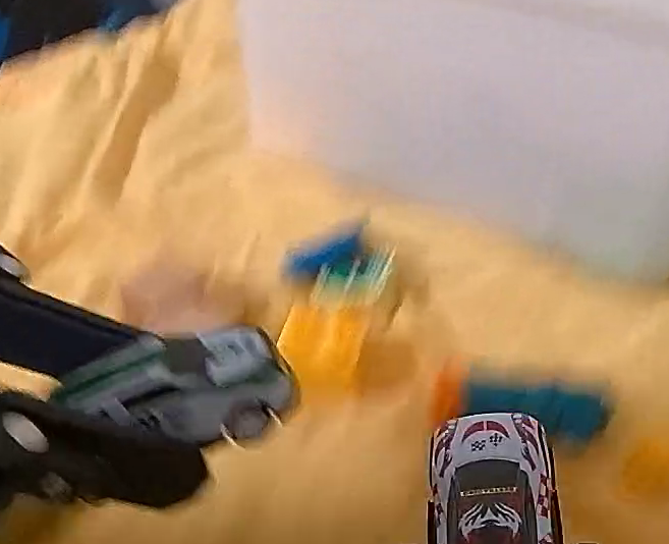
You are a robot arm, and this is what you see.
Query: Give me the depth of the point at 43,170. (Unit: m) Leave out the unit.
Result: 0.402
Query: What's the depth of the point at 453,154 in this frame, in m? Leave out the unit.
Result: 0.338
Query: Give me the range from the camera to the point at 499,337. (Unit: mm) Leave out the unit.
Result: 294
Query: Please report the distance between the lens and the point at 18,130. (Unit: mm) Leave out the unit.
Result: 445
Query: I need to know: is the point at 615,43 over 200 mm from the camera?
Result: yes
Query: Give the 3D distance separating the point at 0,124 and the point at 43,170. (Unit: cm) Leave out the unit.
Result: 8.7
